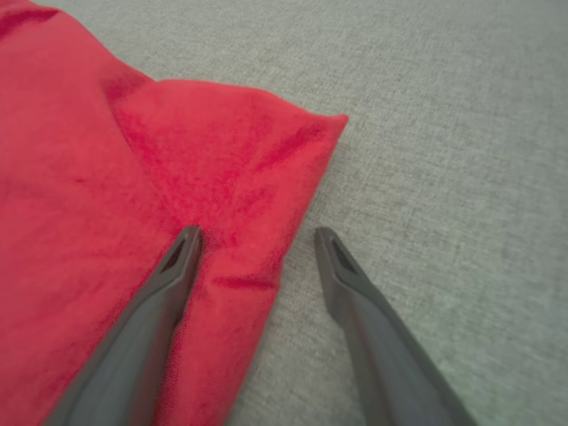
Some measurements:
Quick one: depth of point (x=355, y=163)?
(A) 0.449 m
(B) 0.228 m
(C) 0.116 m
(C) 0.116 m
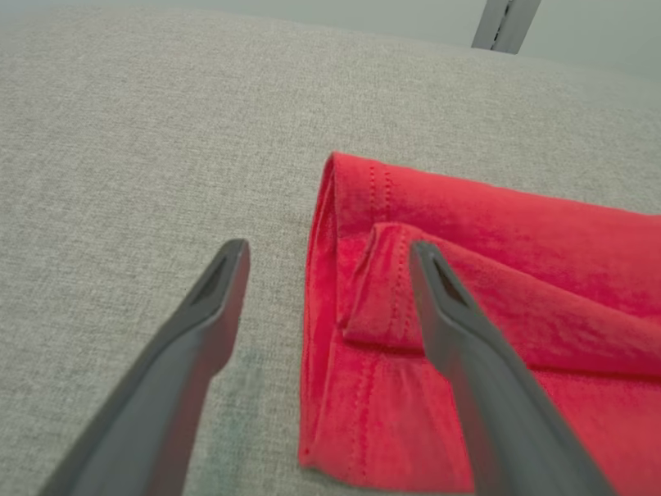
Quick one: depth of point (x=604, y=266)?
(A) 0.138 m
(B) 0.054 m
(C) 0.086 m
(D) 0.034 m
(A) 0.138 m
